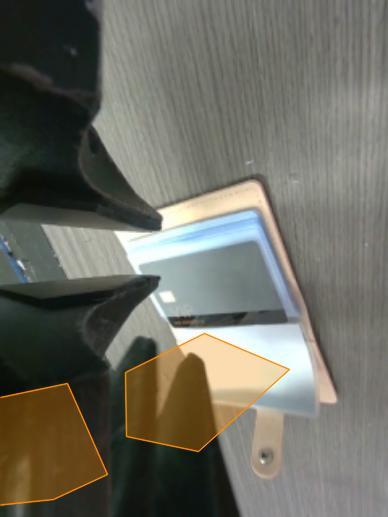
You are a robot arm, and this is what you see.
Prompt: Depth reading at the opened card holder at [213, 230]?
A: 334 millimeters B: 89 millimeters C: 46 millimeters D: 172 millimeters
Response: D

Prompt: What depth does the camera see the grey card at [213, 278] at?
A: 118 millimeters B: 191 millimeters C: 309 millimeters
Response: B

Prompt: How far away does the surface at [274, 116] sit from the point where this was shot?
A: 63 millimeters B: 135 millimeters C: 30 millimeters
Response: B

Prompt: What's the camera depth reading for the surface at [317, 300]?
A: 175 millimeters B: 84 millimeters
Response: A

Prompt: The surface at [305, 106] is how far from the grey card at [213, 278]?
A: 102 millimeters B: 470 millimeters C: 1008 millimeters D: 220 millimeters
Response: A

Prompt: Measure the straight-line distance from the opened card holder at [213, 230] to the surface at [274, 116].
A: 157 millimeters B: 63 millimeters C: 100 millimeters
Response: B

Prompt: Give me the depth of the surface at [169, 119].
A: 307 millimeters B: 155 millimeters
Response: B

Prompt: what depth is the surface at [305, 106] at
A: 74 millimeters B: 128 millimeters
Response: B

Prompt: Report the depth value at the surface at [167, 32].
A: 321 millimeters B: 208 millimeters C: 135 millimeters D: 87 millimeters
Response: C

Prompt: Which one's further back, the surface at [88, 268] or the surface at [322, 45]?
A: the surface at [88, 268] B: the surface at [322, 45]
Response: A

